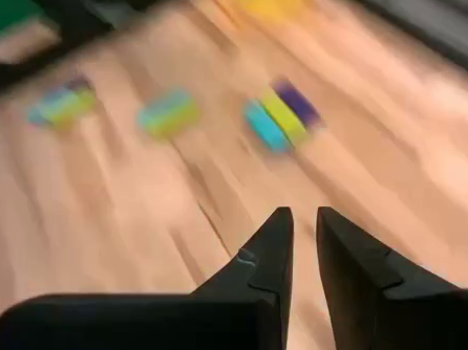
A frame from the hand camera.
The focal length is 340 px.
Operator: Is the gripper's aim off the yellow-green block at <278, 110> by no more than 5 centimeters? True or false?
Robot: true
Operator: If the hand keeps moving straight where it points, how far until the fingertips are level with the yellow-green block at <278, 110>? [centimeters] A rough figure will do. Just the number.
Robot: 33
